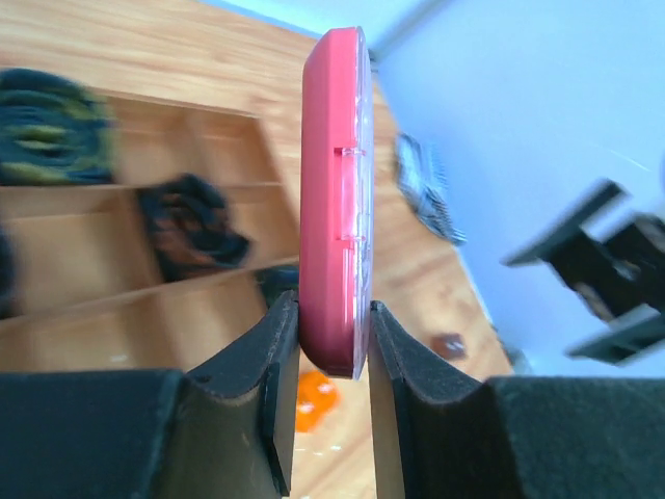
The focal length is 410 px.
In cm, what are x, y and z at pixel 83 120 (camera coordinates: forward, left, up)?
(31.0, 19.7, 10.3)

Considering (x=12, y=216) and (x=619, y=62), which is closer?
(x=12, y=216)

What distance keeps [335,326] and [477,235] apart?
80.4cm

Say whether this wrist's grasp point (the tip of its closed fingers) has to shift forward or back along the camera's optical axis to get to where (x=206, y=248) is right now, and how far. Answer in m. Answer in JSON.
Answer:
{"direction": "forward", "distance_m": 0.184}

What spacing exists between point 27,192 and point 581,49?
2.691 feet

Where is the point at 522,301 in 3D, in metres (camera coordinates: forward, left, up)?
(0.840, -0.381, -0.101)

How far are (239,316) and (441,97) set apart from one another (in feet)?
2.252

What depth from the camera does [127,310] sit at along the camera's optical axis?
1.040ft

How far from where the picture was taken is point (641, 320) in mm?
328

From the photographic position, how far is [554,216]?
77.2cm

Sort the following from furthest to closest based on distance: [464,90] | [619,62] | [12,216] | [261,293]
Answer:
[464,90] → [619,62] → [261,293] → [12,216]

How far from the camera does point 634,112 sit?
0.669m

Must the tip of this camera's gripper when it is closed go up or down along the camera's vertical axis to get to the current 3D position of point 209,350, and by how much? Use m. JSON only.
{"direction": "down", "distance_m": 0.068}

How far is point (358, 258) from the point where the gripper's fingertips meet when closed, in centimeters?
3.0

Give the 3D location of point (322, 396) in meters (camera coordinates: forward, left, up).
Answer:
(0.402, 0.016, -0.142)

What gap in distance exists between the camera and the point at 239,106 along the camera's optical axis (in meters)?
0.516

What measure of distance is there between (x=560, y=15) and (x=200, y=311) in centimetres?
77.1

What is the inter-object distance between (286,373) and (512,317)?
870 millimetres

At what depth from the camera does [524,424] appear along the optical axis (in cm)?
3.1

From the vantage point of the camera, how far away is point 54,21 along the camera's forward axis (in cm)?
37.6

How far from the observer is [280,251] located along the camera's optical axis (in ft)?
1.485

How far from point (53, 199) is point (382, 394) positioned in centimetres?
29.8

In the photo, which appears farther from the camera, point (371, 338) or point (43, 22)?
point (43, 22)

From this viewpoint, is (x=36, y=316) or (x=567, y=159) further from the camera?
(x=567, y=159)

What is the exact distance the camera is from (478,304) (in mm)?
796

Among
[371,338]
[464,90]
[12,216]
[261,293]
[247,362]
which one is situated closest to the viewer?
[247,362]

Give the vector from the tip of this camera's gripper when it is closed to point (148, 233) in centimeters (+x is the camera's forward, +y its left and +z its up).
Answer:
(15.3, 14.2, 3.3)
